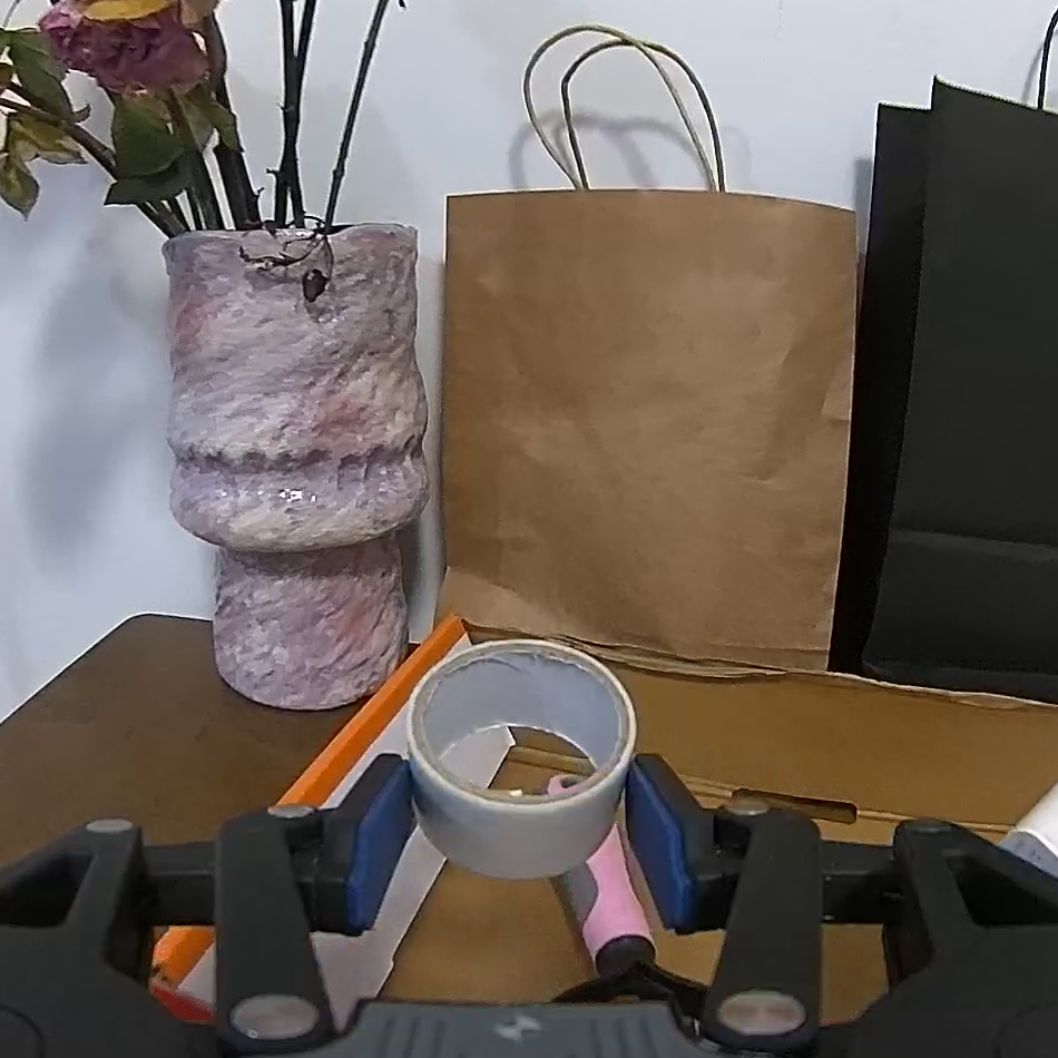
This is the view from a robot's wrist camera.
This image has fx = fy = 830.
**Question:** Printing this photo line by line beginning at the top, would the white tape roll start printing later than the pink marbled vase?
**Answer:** yes

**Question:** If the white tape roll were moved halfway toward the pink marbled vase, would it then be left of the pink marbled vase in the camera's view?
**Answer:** no

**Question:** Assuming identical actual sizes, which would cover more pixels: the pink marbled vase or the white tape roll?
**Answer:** the white tape roll

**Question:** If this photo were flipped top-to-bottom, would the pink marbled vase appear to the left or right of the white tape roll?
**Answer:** left

